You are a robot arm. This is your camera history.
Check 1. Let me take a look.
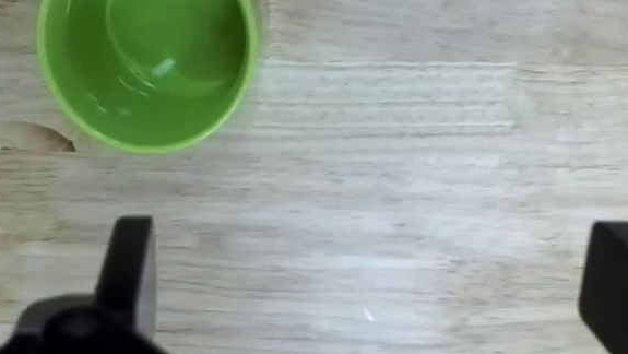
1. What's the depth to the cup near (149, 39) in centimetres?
38.2 centimetres
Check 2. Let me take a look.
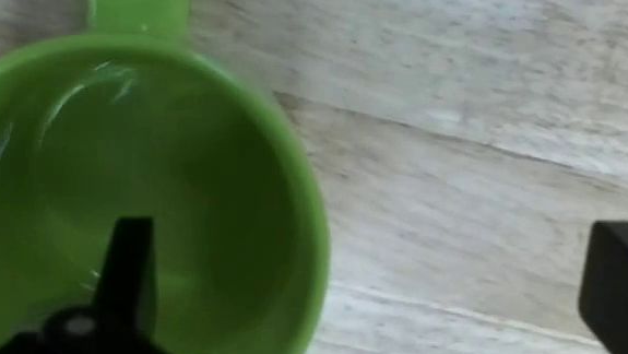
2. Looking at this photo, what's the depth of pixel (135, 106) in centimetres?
23.1 centimetres
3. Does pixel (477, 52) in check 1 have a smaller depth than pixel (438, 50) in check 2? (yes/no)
no
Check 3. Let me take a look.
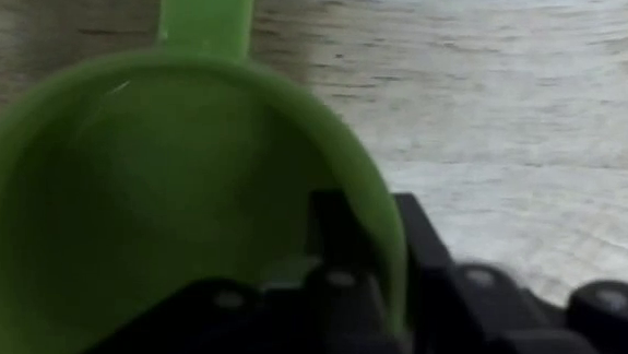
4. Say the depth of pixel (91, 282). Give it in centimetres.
20.8 centimetres
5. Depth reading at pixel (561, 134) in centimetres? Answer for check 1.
40.5 centimetres
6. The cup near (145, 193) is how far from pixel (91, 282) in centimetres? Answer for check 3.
2.8 centimetres
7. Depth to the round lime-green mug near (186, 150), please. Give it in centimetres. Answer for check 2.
23.6 centimetres
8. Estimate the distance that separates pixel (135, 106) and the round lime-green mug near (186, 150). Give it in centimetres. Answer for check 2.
2.0 centimetres
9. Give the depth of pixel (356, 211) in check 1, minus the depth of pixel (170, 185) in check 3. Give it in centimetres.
20.0 centimetres
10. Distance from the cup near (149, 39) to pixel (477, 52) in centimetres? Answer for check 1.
15.8 centimetres
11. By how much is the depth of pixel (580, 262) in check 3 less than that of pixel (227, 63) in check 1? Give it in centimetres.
11.2 centimetres
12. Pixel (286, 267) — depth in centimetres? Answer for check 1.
42.8 centimetres
